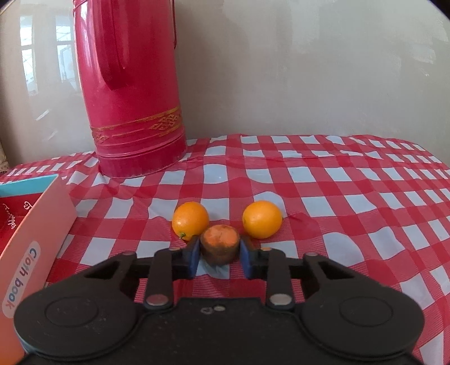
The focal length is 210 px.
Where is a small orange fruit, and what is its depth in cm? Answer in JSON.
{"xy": [261, 218], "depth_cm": 15.6}
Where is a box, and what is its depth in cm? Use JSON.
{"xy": [41, 213], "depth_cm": 13.6}
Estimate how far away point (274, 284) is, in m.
0.07
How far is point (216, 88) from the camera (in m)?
0.34
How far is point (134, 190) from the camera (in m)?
0.24
